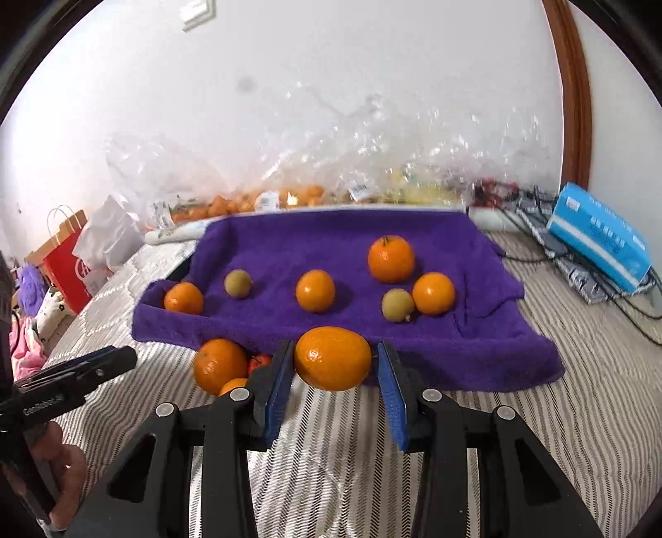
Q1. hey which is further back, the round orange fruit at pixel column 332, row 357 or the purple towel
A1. The purple towel is further.

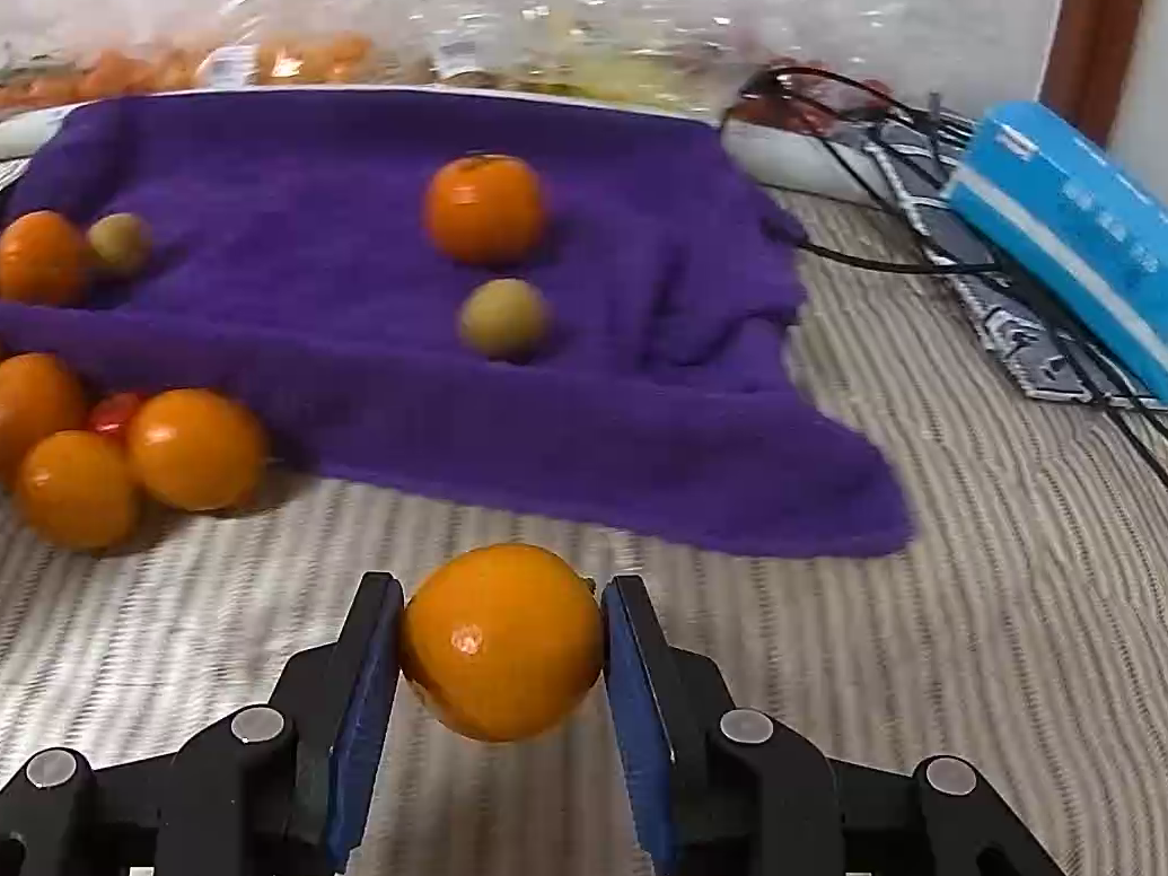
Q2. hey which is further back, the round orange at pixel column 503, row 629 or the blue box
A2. The blue box is further.

